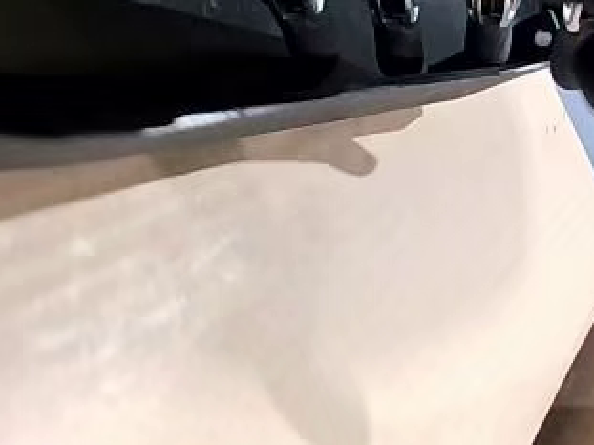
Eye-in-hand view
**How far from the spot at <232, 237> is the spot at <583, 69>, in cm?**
Around 7.9 cm.

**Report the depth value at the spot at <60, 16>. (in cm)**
Maybe 11.1 cm.

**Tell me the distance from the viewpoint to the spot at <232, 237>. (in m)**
It's roughly 0.123 m from the lens.

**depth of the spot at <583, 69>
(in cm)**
Approximately 5.9 cm.

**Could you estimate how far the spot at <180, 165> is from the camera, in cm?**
Roughly 11.8 cm from the viewpoint.

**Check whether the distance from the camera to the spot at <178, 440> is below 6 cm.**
No

